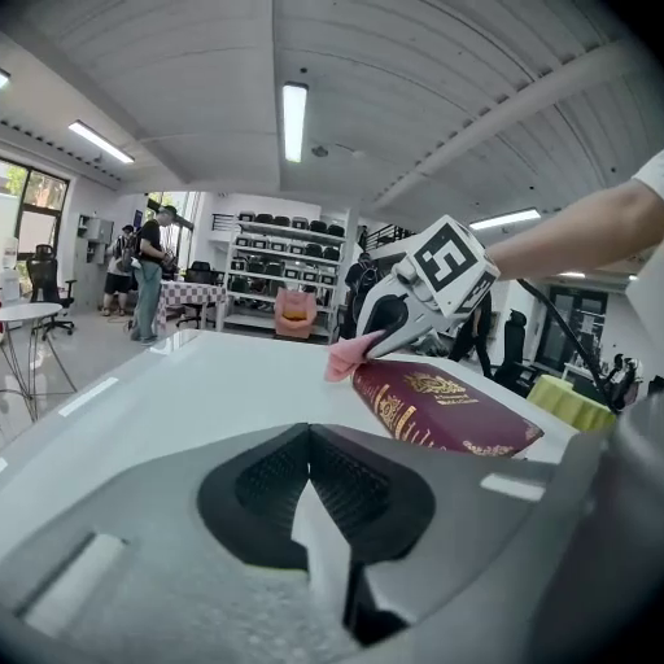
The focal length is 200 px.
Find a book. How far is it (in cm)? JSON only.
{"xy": [427, 406], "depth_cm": 18.0}
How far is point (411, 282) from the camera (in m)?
0.218
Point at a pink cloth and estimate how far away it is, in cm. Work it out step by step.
Pixel: (349, 352)
Opposite edges: (325, 374), (370, 333)
Span in pixels = √((370 - 325)² + (374 - 333)²) = 61 px
Real span ≈ 9.0 cm
Distance from the camera = focal length · real span / span in pixels = 200 · 9.0 / 61 = 29.5 cm
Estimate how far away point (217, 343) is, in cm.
40.0
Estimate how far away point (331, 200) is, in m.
3.543
